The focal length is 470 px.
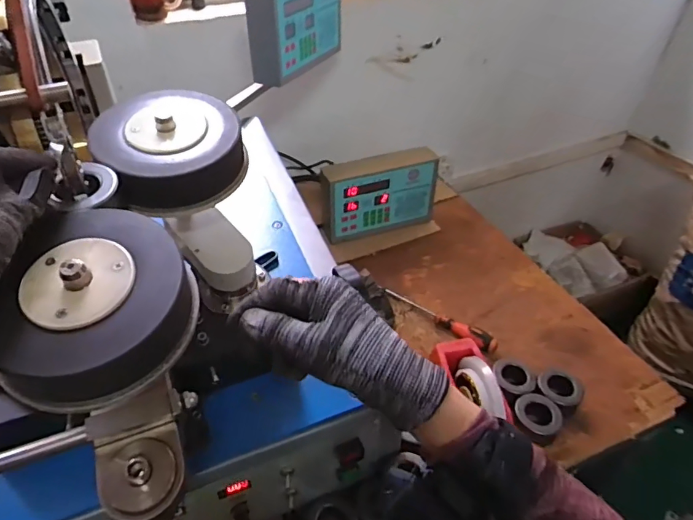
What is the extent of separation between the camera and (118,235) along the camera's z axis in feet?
1.066

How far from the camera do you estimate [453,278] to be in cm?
91.9

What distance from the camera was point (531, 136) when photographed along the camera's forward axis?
1.366m

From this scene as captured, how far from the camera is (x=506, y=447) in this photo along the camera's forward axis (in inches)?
11.29

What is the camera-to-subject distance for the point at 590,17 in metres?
1.223

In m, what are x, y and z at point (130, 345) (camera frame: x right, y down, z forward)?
(-0.131, 0.051, 0.279)

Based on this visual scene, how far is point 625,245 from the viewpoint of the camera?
1640 mm

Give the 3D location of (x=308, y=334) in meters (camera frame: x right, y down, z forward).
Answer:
(-0.025, 0.047, 0.304)

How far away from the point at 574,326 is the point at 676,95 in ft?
3.201

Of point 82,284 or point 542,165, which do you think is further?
point 542,165

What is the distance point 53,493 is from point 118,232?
0.267 m

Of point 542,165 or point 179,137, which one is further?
point 542,165

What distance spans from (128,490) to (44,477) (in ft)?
0.511

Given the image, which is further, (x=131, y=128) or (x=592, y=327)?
(x=592, y=327)

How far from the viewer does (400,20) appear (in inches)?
39.43

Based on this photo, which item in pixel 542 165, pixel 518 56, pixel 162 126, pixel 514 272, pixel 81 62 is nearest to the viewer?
pixel 162 126

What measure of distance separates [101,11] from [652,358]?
162.9cm

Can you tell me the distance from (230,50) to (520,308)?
0.707 metres

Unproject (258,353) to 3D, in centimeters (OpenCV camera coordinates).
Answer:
(-9.1, 9.5, 48.1)

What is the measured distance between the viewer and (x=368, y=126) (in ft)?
3.884

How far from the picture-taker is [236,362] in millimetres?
474

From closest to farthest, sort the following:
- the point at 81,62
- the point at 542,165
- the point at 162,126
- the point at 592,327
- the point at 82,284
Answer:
the point at 82,284 < the point at 162,126 < the point at 81,62 < the point at 592,327 < the point at 542,165

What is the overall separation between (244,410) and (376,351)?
25.4cm
